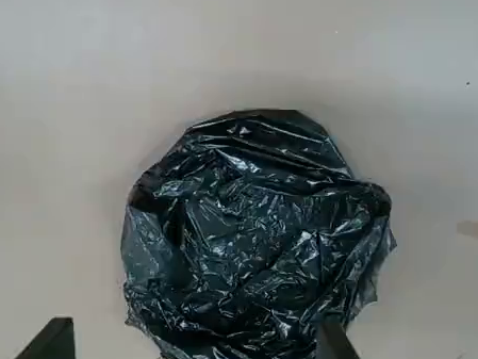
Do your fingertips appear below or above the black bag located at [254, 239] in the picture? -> Below
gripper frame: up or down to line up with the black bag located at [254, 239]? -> Down
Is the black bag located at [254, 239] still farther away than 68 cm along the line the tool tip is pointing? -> No
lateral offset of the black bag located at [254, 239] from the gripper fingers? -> Right 4.7 cm
